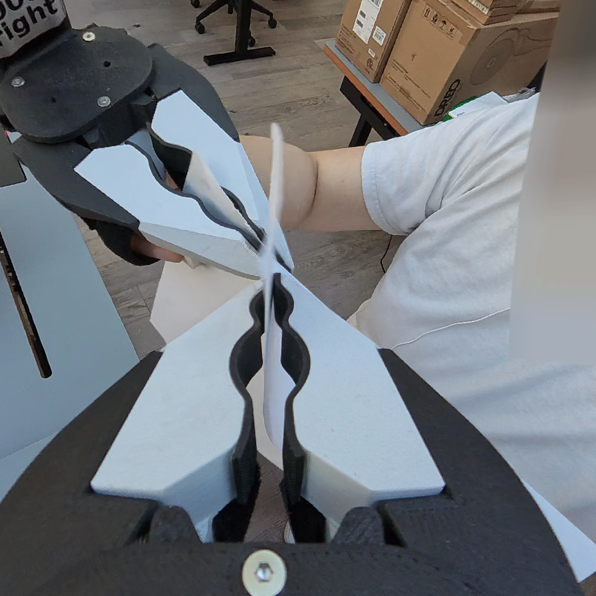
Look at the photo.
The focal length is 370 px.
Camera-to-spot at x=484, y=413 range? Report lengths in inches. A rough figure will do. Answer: 14 inches
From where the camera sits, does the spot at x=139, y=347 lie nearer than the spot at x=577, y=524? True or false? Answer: False
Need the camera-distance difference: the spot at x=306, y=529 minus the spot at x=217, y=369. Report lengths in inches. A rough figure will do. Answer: 12 inches
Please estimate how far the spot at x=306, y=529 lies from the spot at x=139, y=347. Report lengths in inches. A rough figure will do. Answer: 52 inches
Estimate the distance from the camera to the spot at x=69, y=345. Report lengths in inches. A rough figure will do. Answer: 29 inches
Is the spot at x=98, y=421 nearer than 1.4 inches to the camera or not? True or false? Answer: False
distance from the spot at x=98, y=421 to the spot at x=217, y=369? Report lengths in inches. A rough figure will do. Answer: 1 inch
